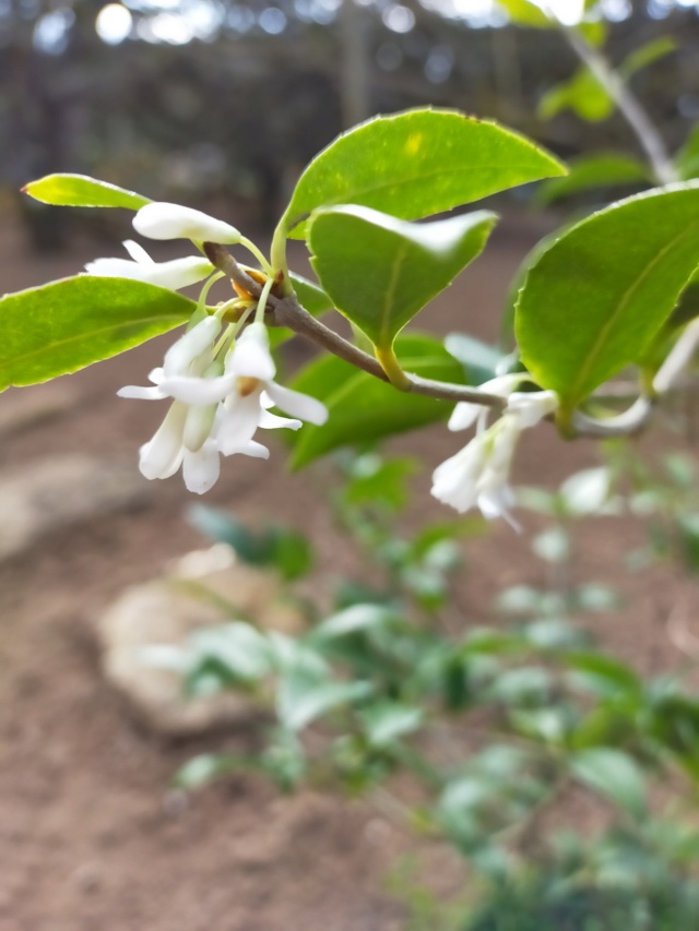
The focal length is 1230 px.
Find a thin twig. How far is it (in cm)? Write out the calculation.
Pixel: (335, 341)
Opposite edges: (204, 251), (501, 408)
Size in pixels = √((501 − 204)² + (408 − 251)²) = 336 px
Physical size ≈ 4.5 cm
Depth = focal length × physical size / size in pixels = 1230 × 4.5 / 336 = 16.5 cm
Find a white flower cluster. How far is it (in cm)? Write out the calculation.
Pixel: (204, 365)
Opposite edges: (161, 203), (217, 478)
Size in pixels = √((217 − 161)² + (478 − 203)²) = 281 px
Physical size ≈ 3.8 cm
Depth = focal length × physical size / size in pixels = 1230 × 3.8 / 281 = 16.6 cm
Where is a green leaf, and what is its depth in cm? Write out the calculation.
Pixel: (415, 166)
Opposite edges: (297, 186), (551, 155)
Size in pixels = √((551 − 297)² + (186 − 155)²) = 256 px
Physical size ≈ 3.5 cm
Depth = focal length × physical size / size in pixels = 1230 × 3.5 / 256 = 16.8 cm
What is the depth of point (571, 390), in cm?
19.8
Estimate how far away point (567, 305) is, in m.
0.182
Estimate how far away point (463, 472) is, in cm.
21.4
